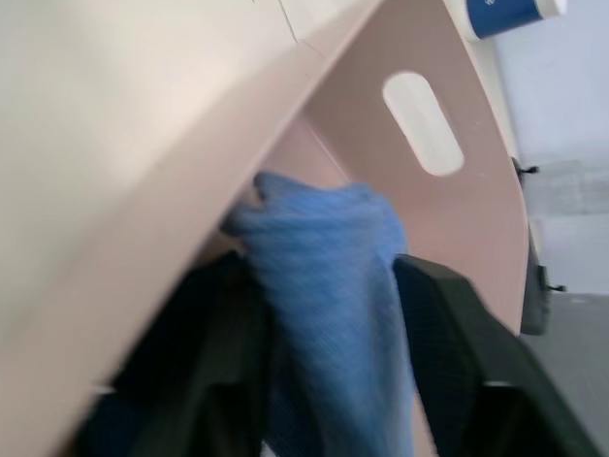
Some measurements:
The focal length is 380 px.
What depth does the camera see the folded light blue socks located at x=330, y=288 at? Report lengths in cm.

7.3 cm

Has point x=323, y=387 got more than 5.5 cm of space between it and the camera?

yes

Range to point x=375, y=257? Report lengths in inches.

3.6 in

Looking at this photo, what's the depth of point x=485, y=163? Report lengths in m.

0.207 m

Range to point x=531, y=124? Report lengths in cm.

53.9 cm

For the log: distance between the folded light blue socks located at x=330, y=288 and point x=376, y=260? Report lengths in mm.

23 mm

